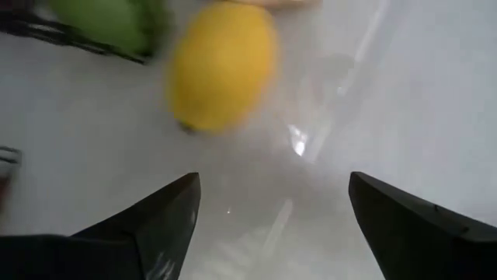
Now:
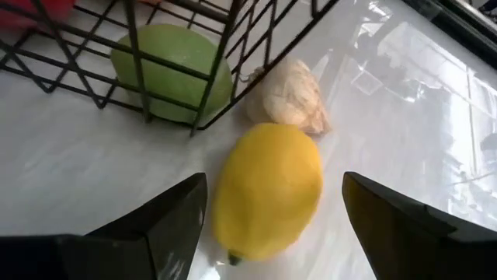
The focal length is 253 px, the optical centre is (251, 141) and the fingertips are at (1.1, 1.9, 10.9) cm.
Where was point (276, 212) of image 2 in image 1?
[209, 88]
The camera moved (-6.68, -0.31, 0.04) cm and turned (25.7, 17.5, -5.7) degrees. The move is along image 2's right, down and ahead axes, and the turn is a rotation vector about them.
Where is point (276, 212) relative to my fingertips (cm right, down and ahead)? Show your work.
Same point in image 1: (209, 88)
Lens distortion: small
Corrected for the turn = (209, 88) rotated by (-25.7, -17.5, 5.7) degrees = (121, 196)
Disparity in x = 121 - 276 = -155 px
Pixels from centre = 121 - 251 = -130 px
Depth = (focal length · move right - pixels from centre · move ahead) / disparity = (253 · (-6.68) - (-130) · 0.04) / (-155) = (-1690.04 - (-5.2)) / (-155) = -1684.84 / (-155) = 10.9 cm
Right of the camera = (x - centre x) · depth / focal length = (276 - 251) · 10.9 / 253 = 1.1 cm
Down from the camera = (y - centre y) · depth / focal length = (212 - 141) · 10.9 / 253 = 3.1 cm
Offset = (right, down, depth) - fingertips = (1.1, 3.1, 10.9) - (1.1, 1.9, 10.9) = (0.0, 1.2, 0.0) cm
Between the fingers? maybe
